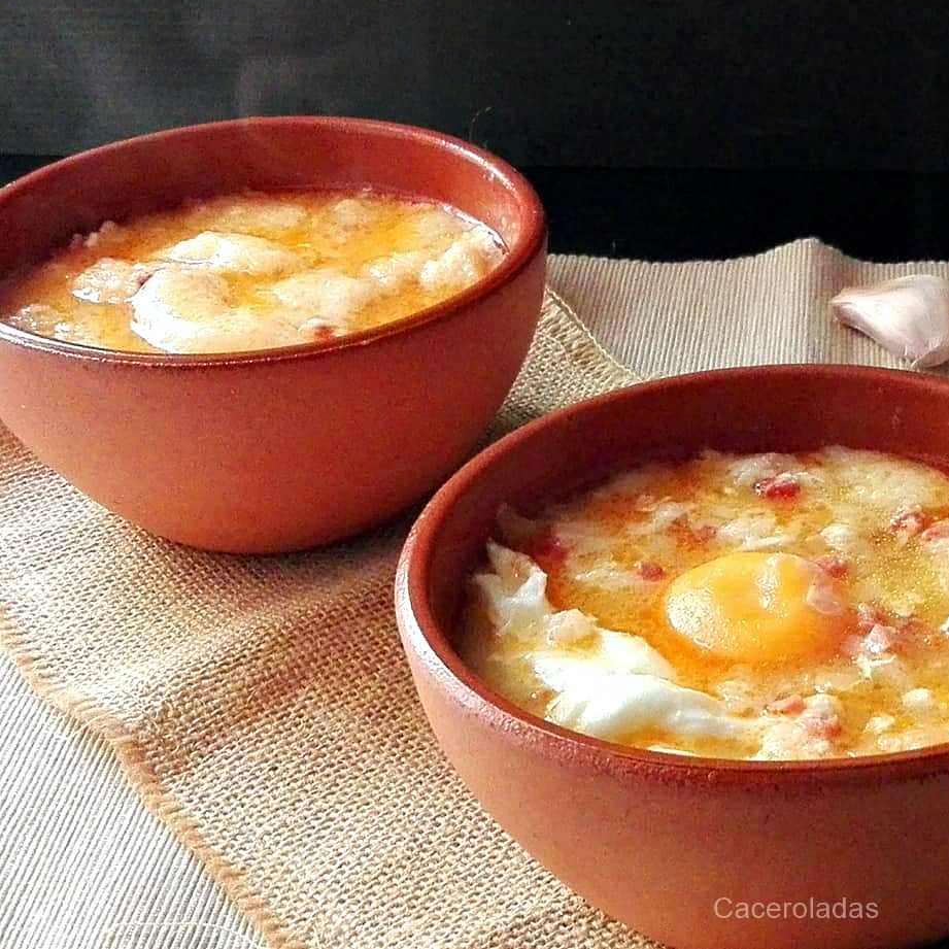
<question>Please report the distance between the lens and the egg yolk. [meters] Reply in plain English.</question>
<answer>That's 0.444m.</answer>
<question>How far is pixel (675, 810) from where the picture was taken? [meters] Reply in plain English.</question>
<answer>It's about 0.389m away.</answer>
<question>Does the gap between the lens and the glazed rim of bowl at (883, 768) exceed 0.71m?</question>
<answer>no</answer>
<question>Can you tell how far pixel (167, 452) is from the camera? [meters] Reply in plain English.</question>
<answer>Looks like 0.521m.</answer>
<question>Distance, the glazed rim of bowl at (883, 768) to the egg yolk at (757, 608)? [meters] Reply in plain English.</question>
<answer>Straight line: 0.065m.</answer>
<question>Not the pixel distance, the real one: how far is pixel (213, 492) from pixel (675, 810)? [meters] Reply in plain English.</question>
<answer>Roughly 0.175m in a straight line.</answer>
